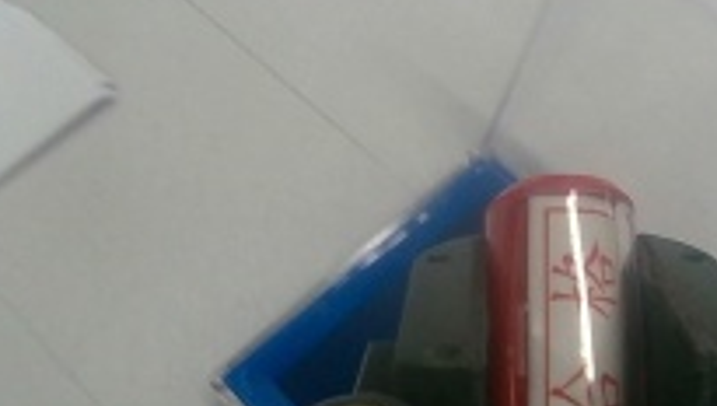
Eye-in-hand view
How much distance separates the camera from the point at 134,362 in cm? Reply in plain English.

The camera is 19.3 cm from the point at 134,362.

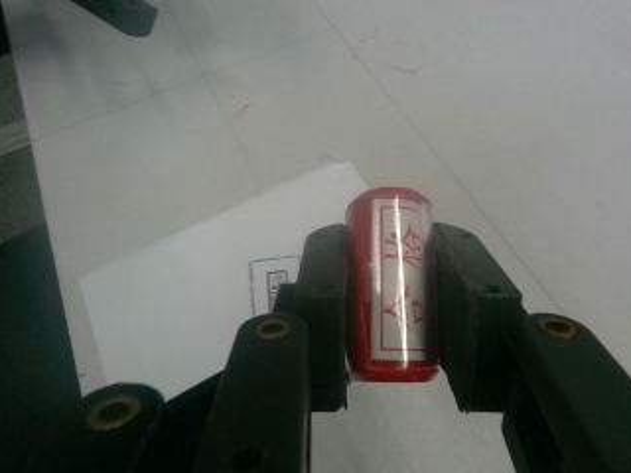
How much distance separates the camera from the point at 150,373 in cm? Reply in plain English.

The camera is 18.8 cm from the point at 150,373.

